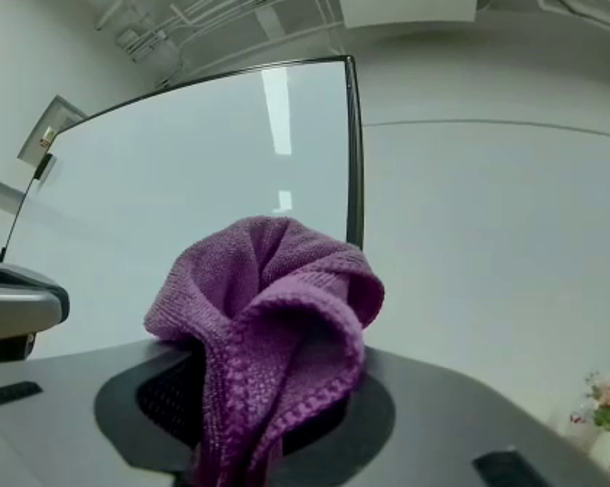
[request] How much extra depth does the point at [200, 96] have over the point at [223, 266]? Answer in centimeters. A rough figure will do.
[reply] 31
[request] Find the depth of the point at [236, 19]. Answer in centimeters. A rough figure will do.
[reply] 120
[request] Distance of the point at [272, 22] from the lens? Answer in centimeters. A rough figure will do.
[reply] 126
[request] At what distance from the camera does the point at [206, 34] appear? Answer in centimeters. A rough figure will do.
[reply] 126
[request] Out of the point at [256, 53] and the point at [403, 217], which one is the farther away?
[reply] point at [256, 53]
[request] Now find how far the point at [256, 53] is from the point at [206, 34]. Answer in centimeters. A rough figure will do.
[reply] 49
